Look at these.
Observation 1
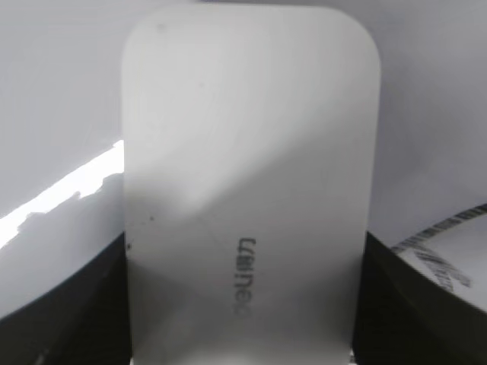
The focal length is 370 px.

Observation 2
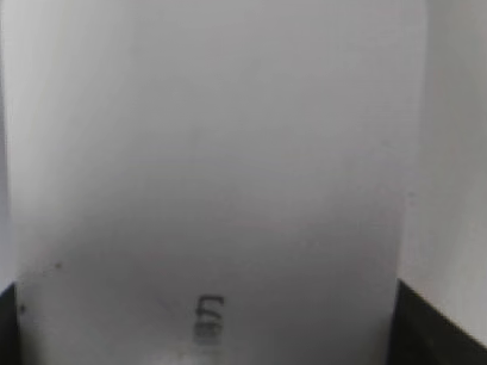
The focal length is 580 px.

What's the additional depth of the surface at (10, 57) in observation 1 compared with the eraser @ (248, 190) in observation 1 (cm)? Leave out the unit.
3.3
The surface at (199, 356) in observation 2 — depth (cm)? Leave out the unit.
9.3
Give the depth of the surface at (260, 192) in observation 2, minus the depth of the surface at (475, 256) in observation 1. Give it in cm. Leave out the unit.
-5.8
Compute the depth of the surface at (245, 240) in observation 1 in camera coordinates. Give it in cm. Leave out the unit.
8.9
